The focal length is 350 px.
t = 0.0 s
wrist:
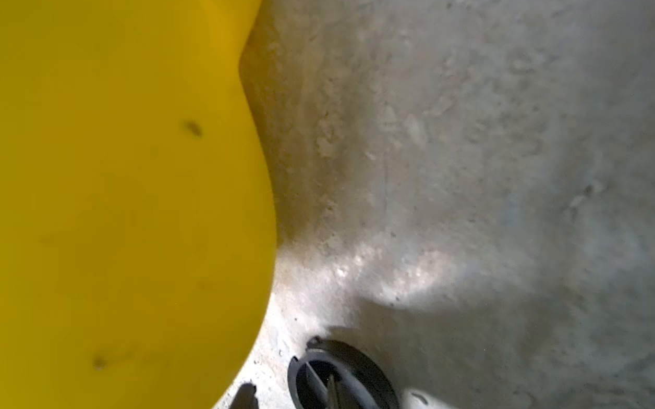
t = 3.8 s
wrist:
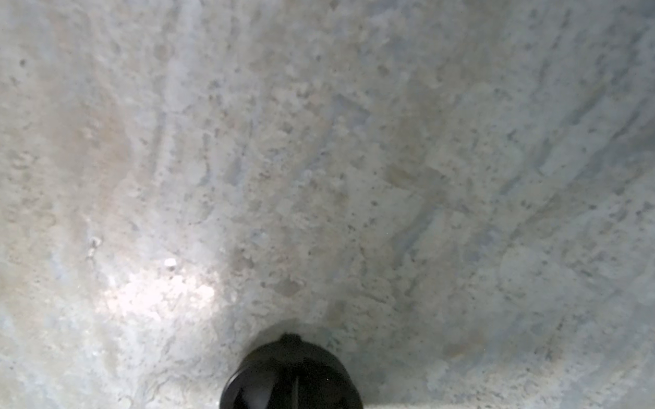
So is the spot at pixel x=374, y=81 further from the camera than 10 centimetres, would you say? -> no
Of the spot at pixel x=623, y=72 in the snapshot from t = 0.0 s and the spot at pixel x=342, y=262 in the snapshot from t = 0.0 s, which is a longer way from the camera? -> the spot at pixel x=342, y=262 in the snapshot from t = 0.0 s
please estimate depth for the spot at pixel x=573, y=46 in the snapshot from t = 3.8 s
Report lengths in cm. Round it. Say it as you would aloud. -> eight centimetres
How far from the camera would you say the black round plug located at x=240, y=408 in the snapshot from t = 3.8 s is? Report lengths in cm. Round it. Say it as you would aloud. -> nine centimetres
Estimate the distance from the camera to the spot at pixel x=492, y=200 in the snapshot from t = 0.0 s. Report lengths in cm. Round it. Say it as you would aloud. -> eight centimetres
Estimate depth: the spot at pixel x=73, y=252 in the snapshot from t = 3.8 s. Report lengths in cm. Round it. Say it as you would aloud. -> eight centimetres
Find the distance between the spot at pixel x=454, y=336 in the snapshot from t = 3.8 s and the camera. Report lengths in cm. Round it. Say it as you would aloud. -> ten centimetres
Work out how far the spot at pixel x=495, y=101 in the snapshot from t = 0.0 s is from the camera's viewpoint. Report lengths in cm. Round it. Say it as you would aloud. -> seven centimetres
